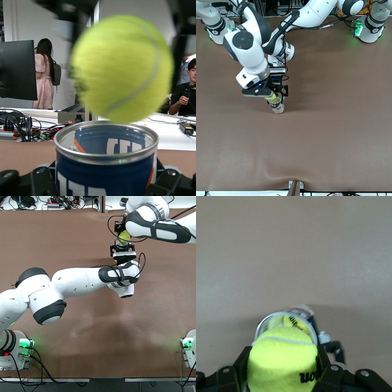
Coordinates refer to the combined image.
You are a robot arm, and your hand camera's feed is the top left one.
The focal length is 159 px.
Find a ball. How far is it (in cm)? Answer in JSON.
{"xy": [121, 67], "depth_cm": 11.0}
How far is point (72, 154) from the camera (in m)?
0.085
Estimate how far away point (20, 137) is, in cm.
68.2
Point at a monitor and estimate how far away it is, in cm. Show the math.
Position in the image: (13, 69)
Opposite edges: (12, 41), (12, 98)
Apparent size = 98 − 41 = 57 px
Physical size ≈ 30.6 cm
Depth = focal length × physical size / apparent size = 159 × 30.6 / 57 = 85.4 cm
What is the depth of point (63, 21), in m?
0.132
